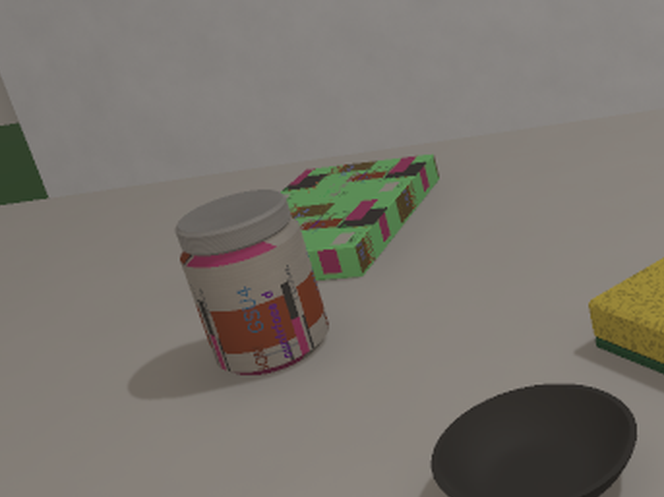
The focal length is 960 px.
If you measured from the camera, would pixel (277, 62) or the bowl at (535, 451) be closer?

The bowl at (535, 451)

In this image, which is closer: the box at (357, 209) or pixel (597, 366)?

Pixel (597, 366)

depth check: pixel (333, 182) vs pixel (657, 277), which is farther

Pixel (333, 182)

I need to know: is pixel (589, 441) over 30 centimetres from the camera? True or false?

True

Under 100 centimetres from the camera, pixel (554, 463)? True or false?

True

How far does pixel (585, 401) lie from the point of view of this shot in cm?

42.9 centimetres

